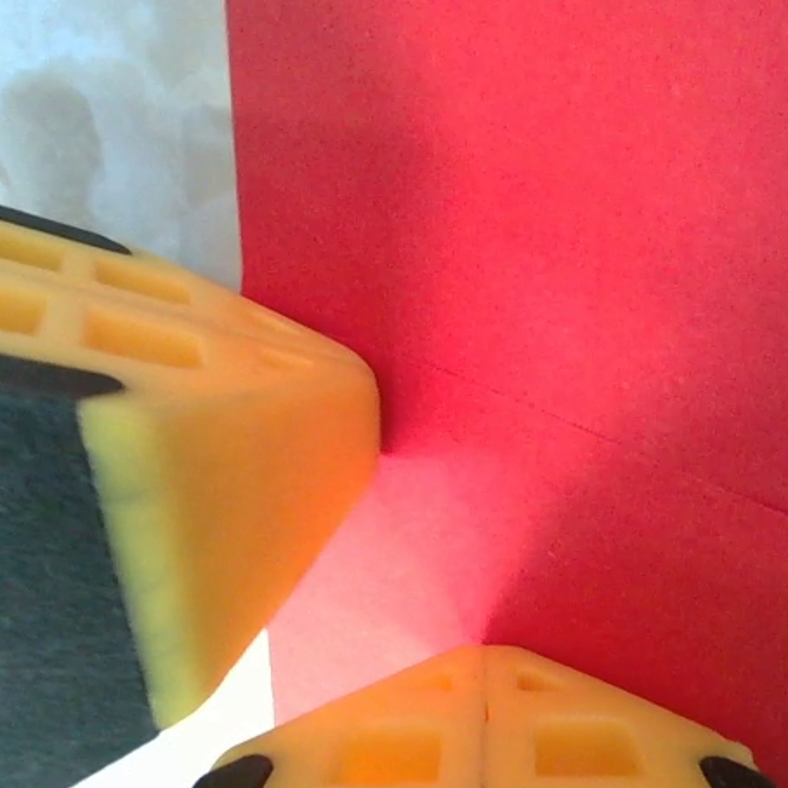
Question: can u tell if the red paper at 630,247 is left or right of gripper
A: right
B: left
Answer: A

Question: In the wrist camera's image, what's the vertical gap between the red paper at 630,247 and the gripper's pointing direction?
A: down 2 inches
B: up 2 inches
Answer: B

